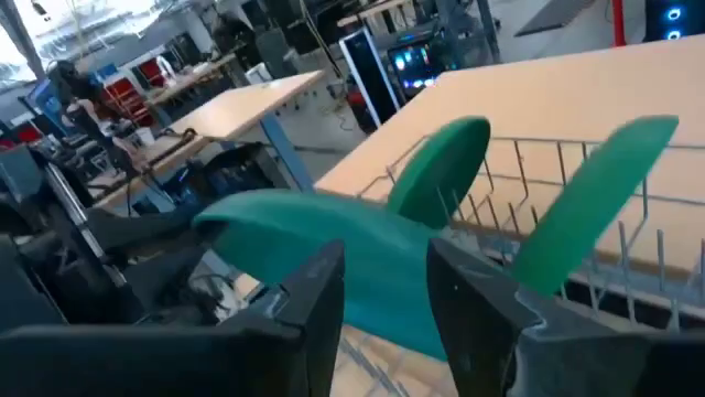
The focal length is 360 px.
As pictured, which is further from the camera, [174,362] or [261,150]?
[261,150]

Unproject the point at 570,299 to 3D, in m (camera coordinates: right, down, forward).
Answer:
(0.286, 0.138, 0.463)

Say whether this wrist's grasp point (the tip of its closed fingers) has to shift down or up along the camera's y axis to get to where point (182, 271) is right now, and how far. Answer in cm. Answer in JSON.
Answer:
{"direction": "down", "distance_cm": 3.0}

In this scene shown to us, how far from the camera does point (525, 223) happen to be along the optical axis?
58.9 cm

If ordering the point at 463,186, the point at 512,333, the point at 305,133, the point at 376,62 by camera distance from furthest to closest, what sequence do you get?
the point at 305,133, the point at 376,62, the point at 463,186, the point at 512,333

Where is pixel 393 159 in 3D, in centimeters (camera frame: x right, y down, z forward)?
(12.2, -9.8, 101.3)

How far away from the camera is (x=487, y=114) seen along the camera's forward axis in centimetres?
97.5

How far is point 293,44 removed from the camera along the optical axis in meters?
4.56

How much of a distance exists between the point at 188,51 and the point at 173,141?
3.52 m

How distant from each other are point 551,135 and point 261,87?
231.2 centimetres

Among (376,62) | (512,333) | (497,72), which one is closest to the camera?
(512,333)

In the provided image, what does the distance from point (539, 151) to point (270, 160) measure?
209.8cm

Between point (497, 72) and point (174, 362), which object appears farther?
point (497, 72)

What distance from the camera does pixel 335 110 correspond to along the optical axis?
4.13 metres

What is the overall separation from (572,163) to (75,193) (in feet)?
2.40

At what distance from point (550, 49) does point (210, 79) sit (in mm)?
3864

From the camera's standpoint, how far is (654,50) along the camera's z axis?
0.85 metres

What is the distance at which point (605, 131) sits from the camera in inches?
27.42

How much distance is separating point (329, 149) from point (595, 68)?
98.07 inches

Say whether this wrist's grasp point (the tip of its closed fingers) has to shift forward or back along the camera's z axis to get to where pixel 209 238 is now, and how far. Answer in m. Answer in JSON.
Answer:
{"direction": "forward", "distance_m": 0.126}

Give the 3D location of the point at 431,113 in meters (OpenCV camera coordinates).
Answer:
(0.259, -0.261, 1.152)

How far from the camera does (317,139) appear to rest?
11.852ft

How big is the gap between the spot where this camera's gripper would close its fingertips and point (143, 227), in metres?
0.17

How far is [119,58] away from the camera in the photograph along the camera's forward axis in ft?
15.34

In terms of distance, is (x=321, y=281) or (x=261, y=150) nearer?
(x=321, y=281)

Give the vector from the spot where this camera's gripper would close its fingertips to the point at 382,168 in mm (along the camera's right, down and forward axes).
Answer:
(79, -90, 888)

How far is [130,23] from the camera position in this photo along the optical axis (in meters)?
4.65
